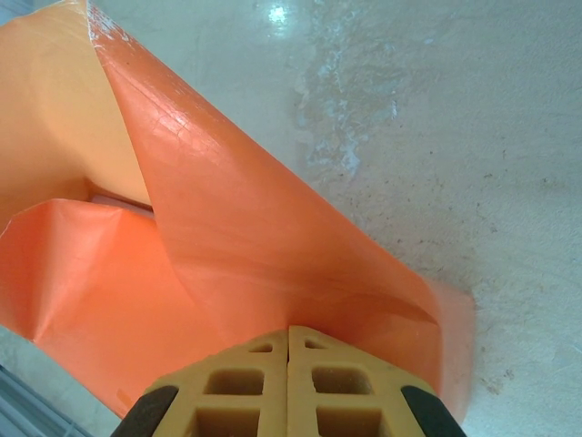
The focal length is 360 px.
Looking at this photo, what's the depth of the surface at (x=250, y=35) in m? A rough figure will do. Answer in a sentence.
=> Its depth is about 0.31 m.
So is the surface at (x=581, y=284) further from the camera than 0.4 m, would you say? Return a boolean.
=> False
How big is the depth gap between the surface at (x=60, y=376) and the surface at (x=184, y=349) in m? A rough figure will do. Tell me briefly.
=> Around 0.30 m deeper.
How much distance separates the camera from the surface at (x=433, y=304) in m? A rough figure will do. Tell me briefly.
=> 0.09 m or so.
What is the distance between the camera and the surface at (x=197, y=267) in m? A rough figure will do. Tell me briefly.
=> Maybe 0.09 m.
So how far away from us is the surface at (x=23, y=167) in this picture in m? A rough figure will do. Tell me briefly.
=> Approximately 0.11 m.
